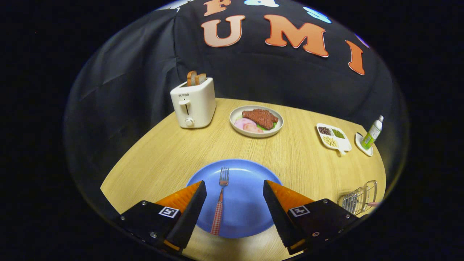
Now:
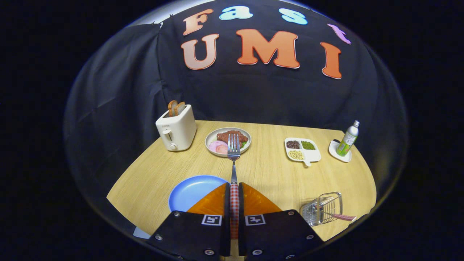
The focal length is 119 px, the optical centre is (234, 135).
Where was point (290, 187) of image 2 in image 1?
[329, 176]
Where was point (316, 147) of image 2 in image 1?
[345, 136]
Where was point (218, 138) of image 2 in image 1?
[244, 116]
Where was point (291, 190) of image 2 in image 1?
[330, 180]
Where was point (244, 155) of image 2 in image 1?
[276, 137]
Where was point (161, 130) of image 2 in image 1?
[177, 101]
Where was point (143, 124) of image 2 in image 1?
[151, 102]
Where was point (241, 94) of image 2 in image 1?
[267, 75]
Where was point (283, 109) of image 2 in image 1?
[309, 95]
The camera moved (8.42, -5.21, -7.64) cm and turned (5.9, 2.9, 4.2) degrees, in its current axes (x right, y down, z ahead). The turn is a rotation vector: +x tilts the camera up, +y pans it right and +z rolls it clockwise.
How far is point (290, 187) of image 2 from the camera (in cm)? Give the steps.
Match in image 1: (329, 176)
Lens distortion: too large to triangulate
Depth by eye ≈ 30.7 cm
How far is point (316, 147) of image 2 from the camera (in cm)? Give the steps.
Match in image 1: (345, 136)
Lens distortion: too large to triangulate
Depth by eye ≈ 43.5 cm
